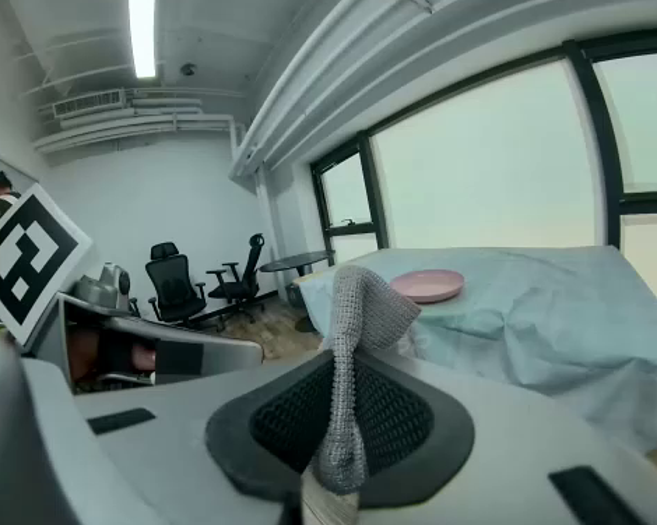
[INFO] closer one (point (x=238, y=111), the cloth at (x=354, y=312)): The cloth at (x=354, y=312).
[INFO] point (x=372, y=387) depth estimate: 9.0 centimetres.
